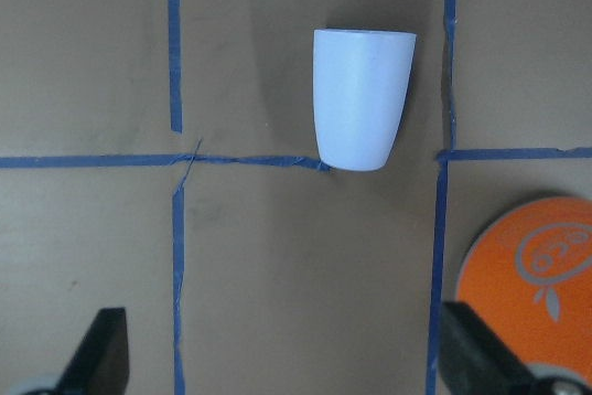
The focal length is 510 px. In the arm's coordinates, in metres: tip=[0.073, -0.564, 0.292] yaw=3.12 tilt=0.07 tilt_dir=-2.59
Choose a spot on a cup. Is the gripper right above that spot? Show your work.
Cup: pixel (361, 66)
Spot straight below the gripper: (238, 176)
Gap right in the image ≈ 0.088 m
Gap up in the image ≈ 0.090 m
Image right, in the arm's axes = (cos(yaw), sin(yaw)) = (cos(3.12), sin(3.12)) = (-1.000, 0.022)
Image up, in the arm's axes = (-sin(yaw), cos(yaw)) = (-0.022, -1.000)
Move = gap right × image right + gap up × image up = 0.088 × (-1.000, 0.022) + 0.090 × (-0.022, -1.000) = (-0.090, -0.088) m
Goal = tip + move = (0.073, -0.564) + (-0.090, -0.088) = (-0.017, -0.652) m
Distance to move = √((-0.090)² + (-0.088)²) = 0.126 m
Lined up (within 0.02 m)? 0.126 ≥ 0.02, so no
